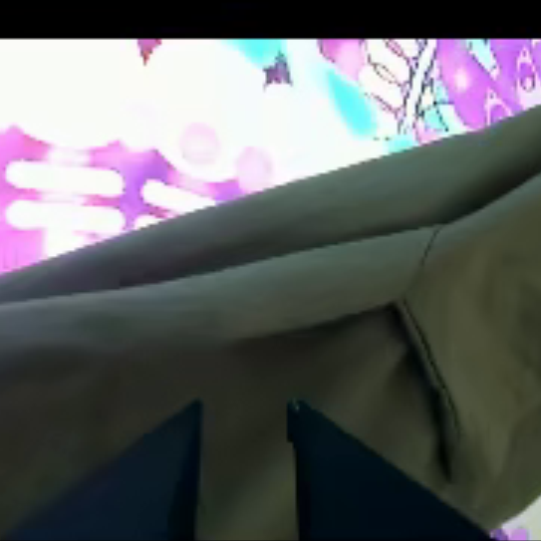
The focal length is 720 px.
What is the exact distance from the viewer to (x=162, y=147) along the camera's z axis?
27.1 centimetres

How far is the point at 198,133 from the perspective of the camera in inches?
11.03

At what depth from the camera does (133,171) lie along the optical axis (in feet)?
0.863

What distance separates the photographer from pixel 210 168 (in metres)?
0.282

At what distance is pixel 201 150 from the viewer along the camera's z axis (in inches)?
11.03

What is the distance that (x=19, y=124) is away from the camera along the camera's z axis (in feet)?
0.793

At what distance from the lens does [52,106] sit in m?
0.249
